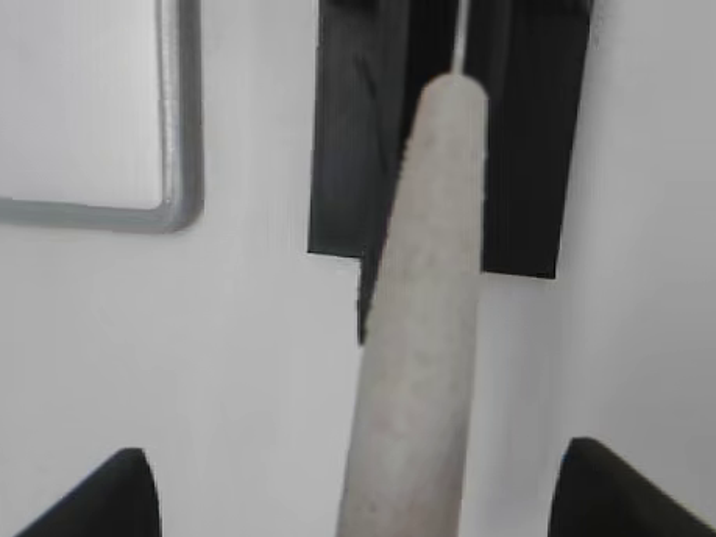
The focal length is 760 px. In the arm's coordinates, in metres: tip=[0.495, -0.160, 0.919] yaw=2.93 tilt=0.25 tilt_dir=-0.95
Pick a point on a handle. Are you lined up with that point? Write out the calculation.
Handle: pixel (407, 389)
Where the gripper would land: (357, 506)
Error right in the image ≈ 0.008 m
Error up in the image ≈ 0.023 m
Image right, in the arm's axes = (cos(yaw), sin(yaw)) = (cos(2.93), sin(2.93)) = (-0.978, 0.210)
Image up, in the arm's axes = (-sin(yaw), cos(yaw)) = (-0.210, -0.978)
Move = error right × image right + error up × image up = 0.008 × (-0.978, 0.210) + 0.023 × (-0.210, -0.978) = (-0.013, -0.021) m
Goal = tip + move = (0.495, -0.160) + (-0.013, -0.021) = (0.482, -0.181) m
Length of the move = √((-0.013)² + (-0.021)²) = 0.025 m
Lined up (within 0.02 m)? 0.025 ≥ 0.02, so no
